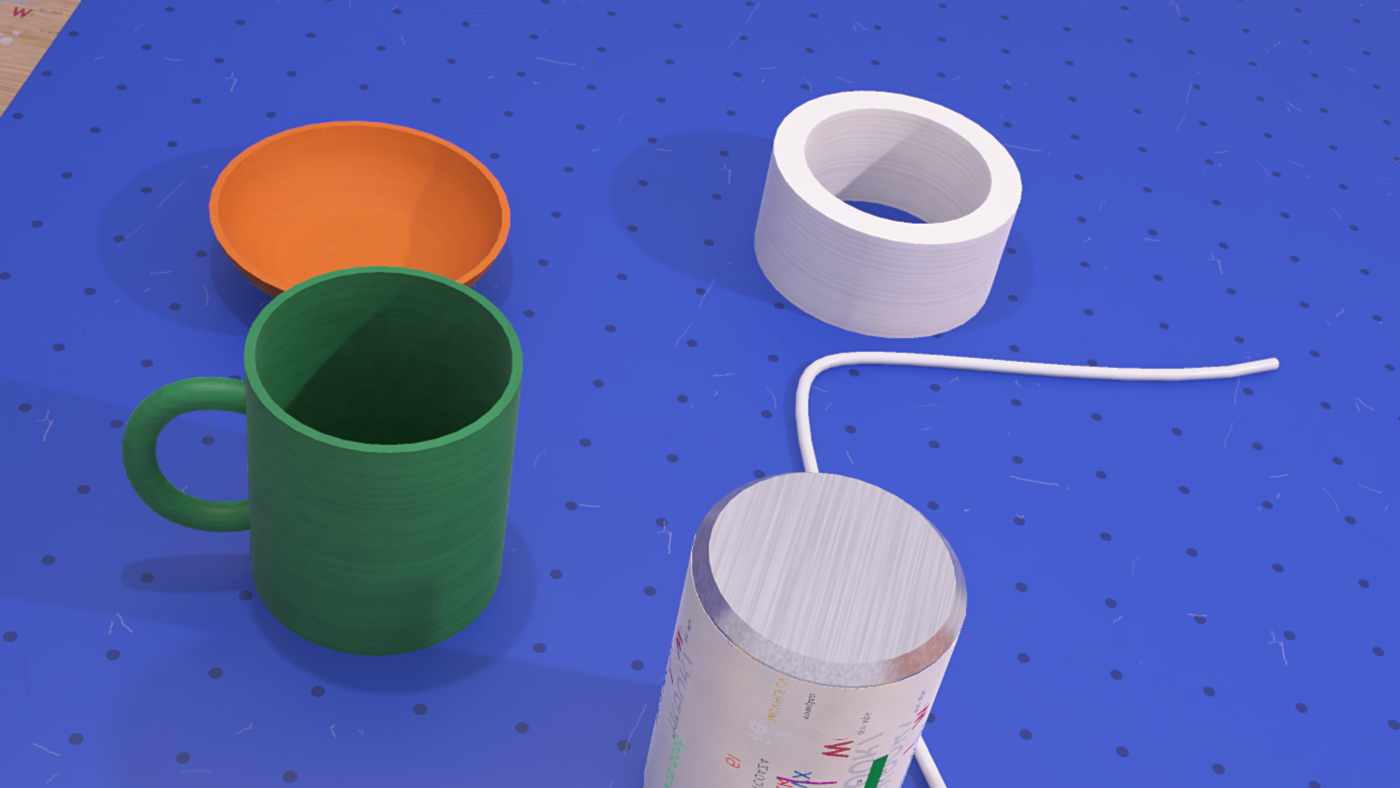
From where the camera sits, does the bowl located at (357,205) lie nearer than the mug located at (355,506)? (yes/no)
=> no
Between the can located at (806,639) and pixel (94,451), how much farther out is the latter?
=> 15.8 cm
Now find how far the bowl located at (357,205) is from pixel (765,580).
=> 31.9 cm
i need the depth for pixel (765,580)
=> 47.3 cm
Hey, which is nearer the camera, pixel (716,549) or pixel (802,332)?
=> pixel (716,549)
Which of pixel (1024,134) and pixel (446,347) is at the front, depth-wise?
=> pixel (446,347)
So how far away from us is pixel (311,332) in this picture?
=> 57.1 cm
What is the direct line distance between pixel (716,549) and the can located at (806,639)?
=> 3.6 cm
